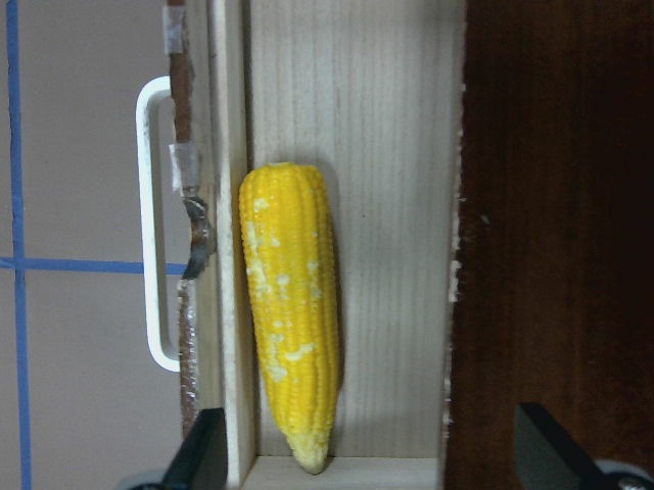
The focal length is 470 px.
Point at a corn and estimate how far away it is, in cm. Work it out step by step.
Location: (284, 206)
Edges: (254, 322), (336, 314)
Apparent size = √((336 − 254)² + (322 − 314)²) = 82 px
Physical size ≈ 4.6 cm
Depth = focal length × physical size ÷ apparent size = 470 × 4.6 ÷ 82 = 26.4 cm
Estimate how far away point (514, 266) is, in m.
0.208
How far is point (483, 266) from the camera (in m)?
0.207
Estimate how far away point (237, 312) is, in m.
0.263
